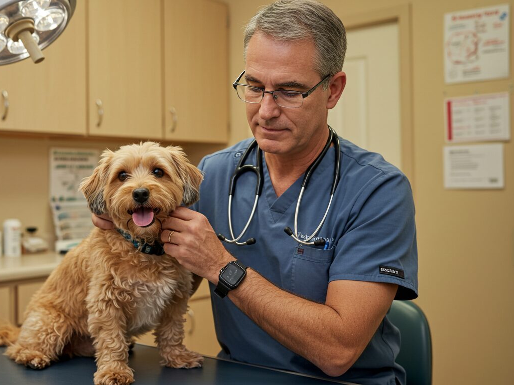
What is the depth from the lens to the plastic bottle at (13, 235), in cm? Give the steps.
Opposite edges: (12, 218), (12, 257)
Real span parallel to the image plane ≈ 20.3 cm
Span in pixels = 257 - 218 = 39 px
Focal length ≈ 560 px
Depth = focal length * real span / span in pixels = 560 * 20.3 / 39 = 291.5 cm
